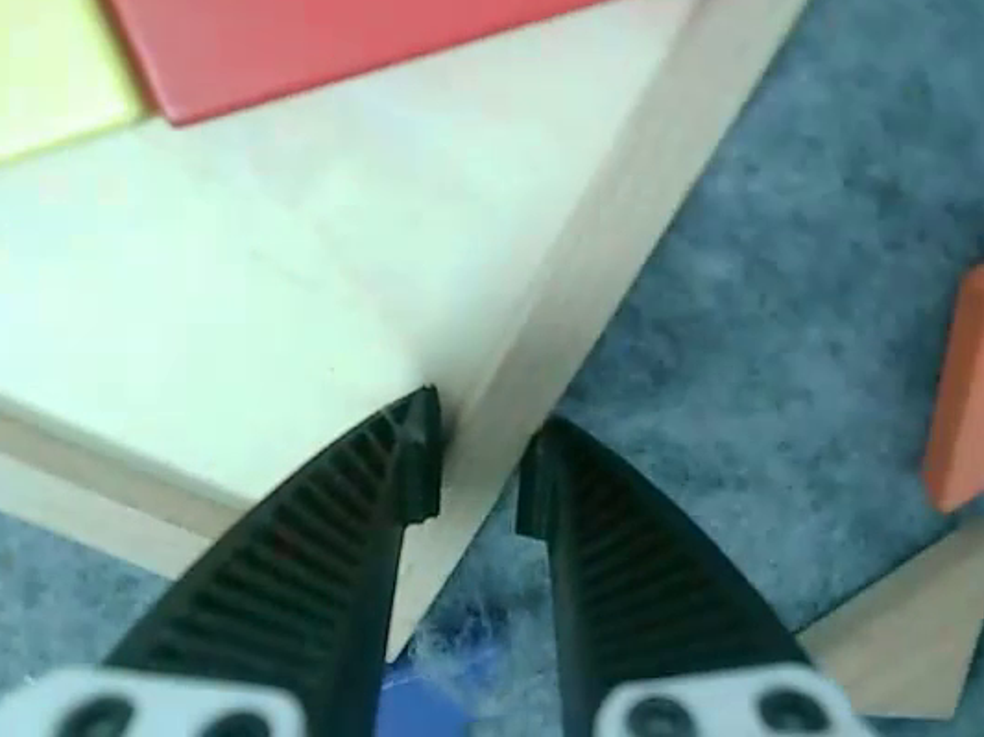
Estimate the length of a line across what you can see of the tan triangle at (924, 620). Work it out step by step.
Actual size ≈ 2.1 cm
Endpoints: (892, 571), (964, 679)
Size in the image = sqrt((964 - 892)^2 + (679 - 571)^2) = 130 px
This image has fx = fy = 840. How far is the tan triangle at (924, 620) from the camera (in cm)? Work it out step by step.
Distance = focal length * actual size / size in the image = 840 * 2.1 / 130 = 13.6 cm
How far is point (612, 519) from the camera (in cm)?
9.9
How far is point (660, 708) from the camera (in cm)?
7.2
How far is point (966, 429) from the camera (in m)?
0.116
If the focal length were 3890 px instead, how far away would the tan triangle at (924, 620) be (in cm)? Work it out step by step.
Distance = focal length * actual size / size in the image = 3890 * 2.1 / 130 = 62.8 cm
